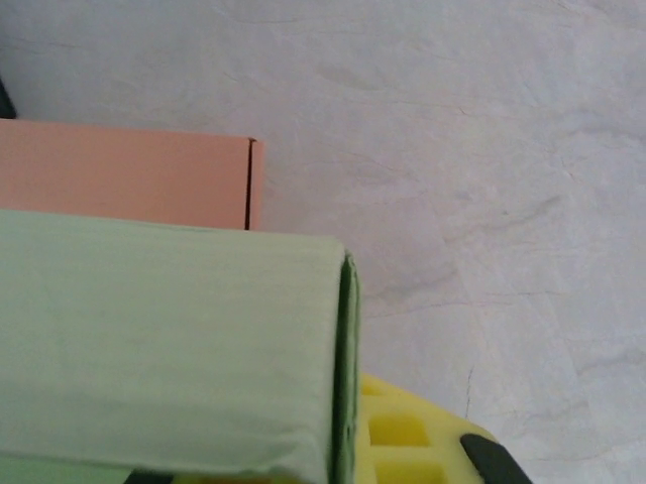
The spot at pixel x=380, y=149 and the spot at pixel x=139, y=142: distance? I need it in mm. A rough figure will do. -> 150 millimeters
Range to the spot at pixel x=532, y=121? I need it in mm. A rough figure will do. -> 287 millimeters
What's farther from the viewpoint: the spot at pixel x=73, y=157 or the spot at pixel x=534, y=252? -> The spot at pixel x=534, y=252
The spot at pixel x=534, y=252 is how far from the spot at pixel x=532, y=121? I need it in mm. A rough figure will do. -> 96 millimeters
